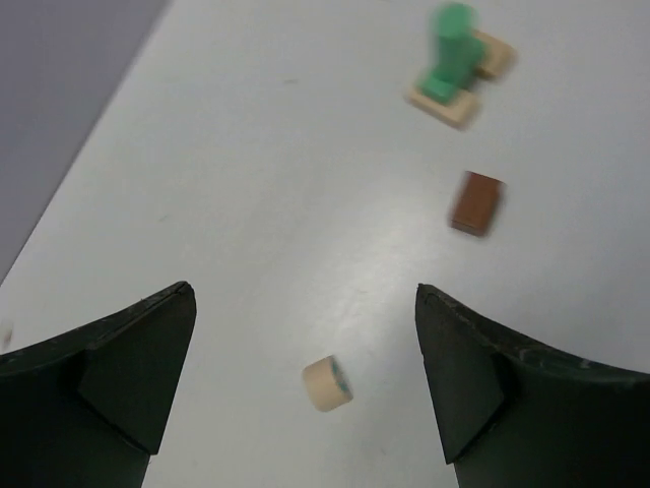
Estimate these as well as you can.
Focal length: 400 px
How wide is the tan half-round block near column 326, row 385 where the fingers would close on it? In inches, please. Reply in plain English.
From the image, the width of the tan half-round block near column 326, row 385 is estimated at 1.4 in.
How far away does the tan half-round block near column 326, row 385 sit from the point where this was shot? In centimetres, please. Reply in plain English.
In camera coordinates, the tan half-round block near column 326, row 385 has a depth of 34.7 cm.
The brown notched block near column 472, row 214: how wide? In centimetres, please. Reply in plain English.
The brown notched block near column 472, row 214 has a width of 3.2 cm.
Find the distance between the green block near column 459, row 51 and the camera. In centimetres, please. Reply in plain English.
From where the picture was taken, the green block near column 459, row 51 is about 31.9 cm away.
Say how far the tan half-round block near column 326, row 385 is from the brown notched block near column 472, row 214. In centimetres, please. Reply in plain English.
The segment joining the tan half-round block near column 326, row 385 and the brown notched block near column 472, row 214 has a length of 19.1 cm.
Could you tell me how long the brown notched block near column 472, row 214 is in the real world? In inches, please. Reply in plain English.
The true length of the brown notched block near column 472, row 214, not its pixel size, is 1.9 in.
